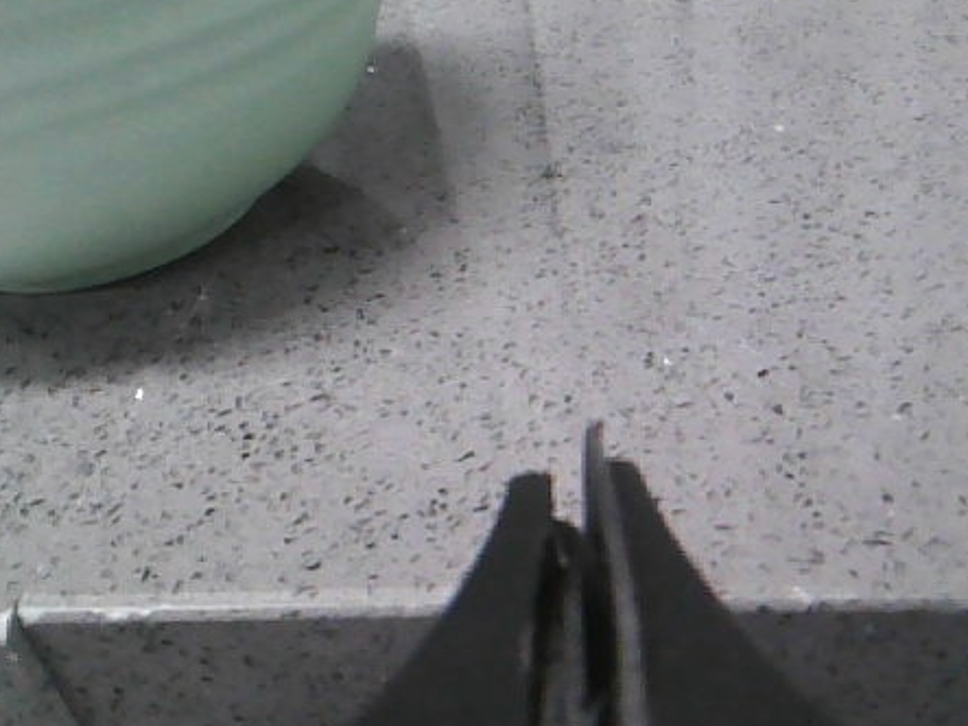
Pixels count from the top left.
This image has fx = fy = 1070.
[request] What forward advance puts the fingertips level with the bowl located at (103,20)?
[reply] roughly 0.102 meters
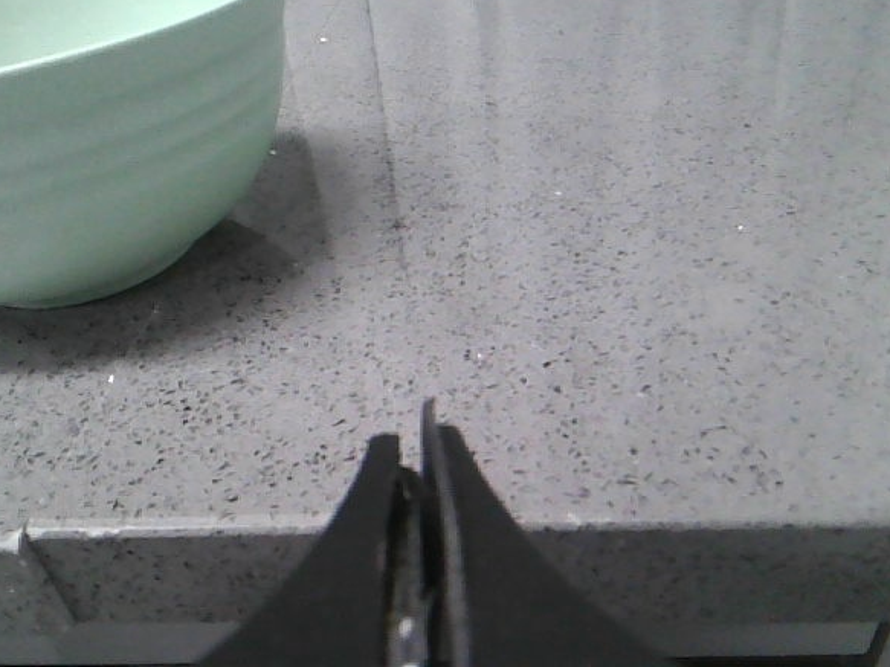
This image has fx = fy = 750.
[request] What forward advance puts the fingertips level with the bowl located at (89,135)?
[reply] roughly 0.104 meters
